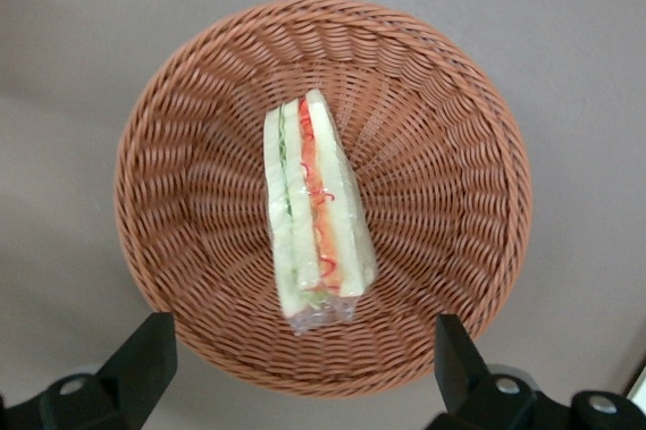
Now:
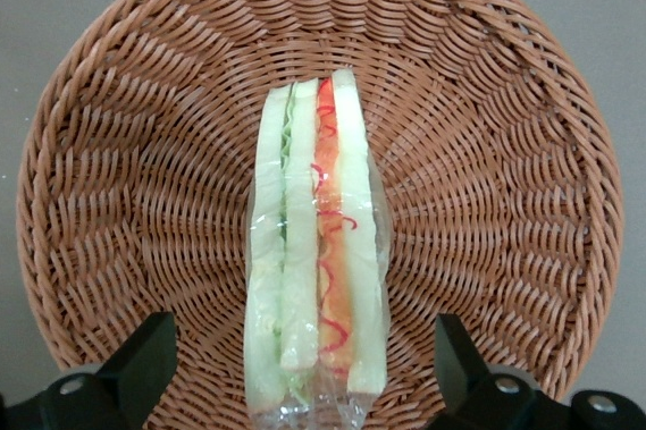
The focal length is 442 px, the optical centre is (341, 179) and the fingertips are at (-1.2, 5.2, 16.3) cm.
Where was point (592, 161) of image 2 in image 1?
[507, 154]
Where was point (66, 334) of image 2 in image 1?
[150, 275]
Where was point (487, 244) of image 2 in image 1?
[446, 192]
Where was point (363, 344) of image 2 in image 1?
[346, 268]
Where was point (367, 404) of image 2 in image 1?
[353, 302]
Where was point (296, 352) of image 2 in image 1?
[305, 279]
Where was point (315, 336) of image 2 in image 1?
[316, 269]
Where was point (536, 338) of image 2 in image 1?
[476, 275]
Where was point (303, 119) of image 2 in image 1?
[291, 131]
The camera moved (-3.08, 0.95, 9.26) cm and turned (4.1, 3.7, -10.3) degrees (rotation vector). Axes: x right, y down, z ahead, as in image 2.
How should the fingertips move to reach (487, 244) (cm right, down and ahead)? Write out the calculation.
Match in image 1: (446, 192)
Lens distortion: small
Without the rotation = (446, 192) rotated by (-4.1, -3.7, 10.3) degrees = (410, 239)
Disparity in x = 410 − 487 = -77 px
Pixels from centre = 410 − 341 = 69 px
Depth = (focal length × move right − pixels from centre × move ahead) ÷ disparity = (442 × (-3.08) − 69 × 9.26) ÷ (-77) = (-1361.36 − 638.94) ÷ (-77) = -2000.3 ÷ (-77) = 26.0 cm
Right of the camera = (x − centre x) × depth ÷ focal length = (487 − 341) × 26.0 ÷ 442 = 8.6 cm
Down from the camera = (y − centre y) × depth ÷ focal length = (244 − 179) × 26.0 ÷ 442 = 3.8 cm
From the fingertips = (right, down, depth) − fingertips = (8.6, 3.8, 26.0) − (-1.2, 5.2, 16.3) = (9.8, -1.4, 9.7) cm
Would closing now pinch that exact spot? no
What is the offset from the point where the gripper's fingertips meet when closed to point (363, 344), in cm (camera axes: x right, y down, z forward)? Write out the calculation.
Match in image 1: (346, 268)
Lens distortion: small
Without the rotation = (346, 268) rotated by (-4.1, -3.7, 10.3) degrees = (298, 298)
Disparity in x = 298 − 363 = -65 px
Pixels from centre = 298 − 341 = -43 px
Depth = (focal length × move right − pixels from centre × move ahead) ÷ disparity = (442 × (-3.08) − (-43) × 9.26) ÷ (-65) = (-1361.36 − (-398.18)) ÷ (-65) = -963.18 ÷ (-65) = 14.8 cm
Right of the camera = (x − centre x) × depth ÷ focal length = (363 − 341) × 14.8 ÷ 442 = 0.7 cm
Down from the camera = (y − centre y) × depth ÷ focal length = (344 − 179) × 14.8 ÷ 442 = 5.5 cm
From the fingertips = (right, down, depth) − fingertips = (0.7, 5.5, 14.8) − (-1.2, 5.2, 16.3) = (1.9, 0.3, -1.5) cm
Would closing now pinch that exact spot? yes
